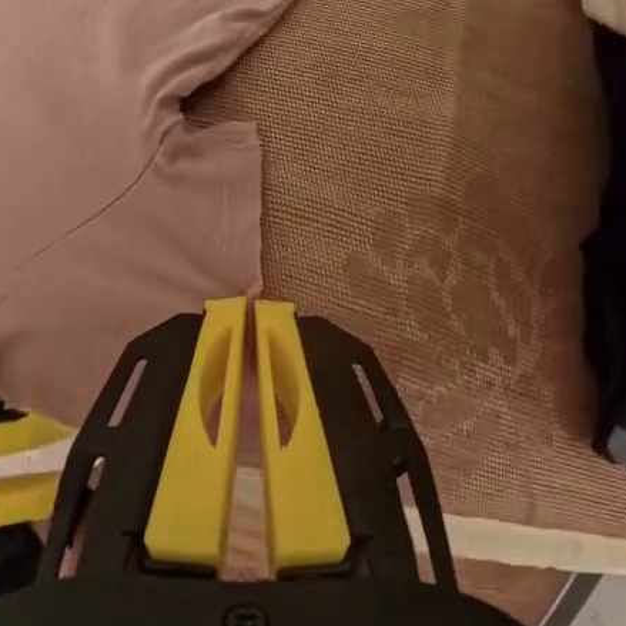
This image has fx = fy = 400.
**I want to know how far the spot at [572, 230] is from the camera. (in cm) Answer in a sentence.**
The camera sees the spot at [572, 230] at a depth of 23.6 cm.

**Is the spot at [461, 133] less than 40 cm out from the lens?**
Yes.

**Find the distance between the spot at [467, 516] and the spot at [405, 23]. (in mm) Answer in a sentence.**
The vector from the spot at [467, 516] to the spot at [405, 23] has a length of 327 mm.

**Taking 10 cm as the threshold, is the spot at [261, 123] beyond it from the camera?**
Yes.

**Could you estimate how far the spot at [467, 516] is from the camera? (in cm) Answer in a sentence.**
The spot at [467, 516] appears at a camera distance of 23.6 cm.

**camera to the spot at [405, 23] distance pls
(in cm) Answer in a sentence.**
Seen from the camera, the spot at [405, 23] lies at a depth of 23.2 cm.

